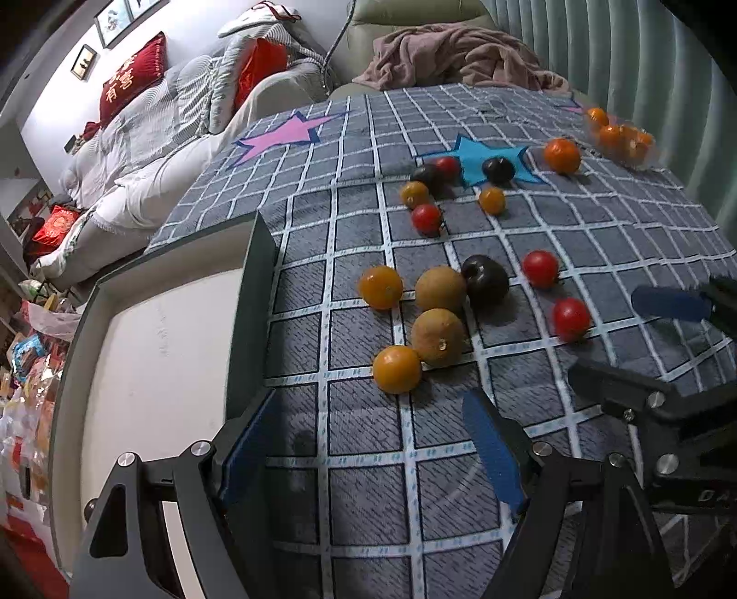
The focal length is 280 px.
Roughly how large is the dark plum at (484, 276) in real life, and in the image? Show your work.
True size ≈ 2.9 cm
Edge pixels: (478, 254), (494, 307)
Size in pixels = √((494 - 478)² + (307 - 254)²) = 55 px
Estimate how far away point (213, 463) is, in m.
0.066
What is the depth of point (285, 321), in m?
0.164
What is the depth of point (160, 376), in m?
0.151
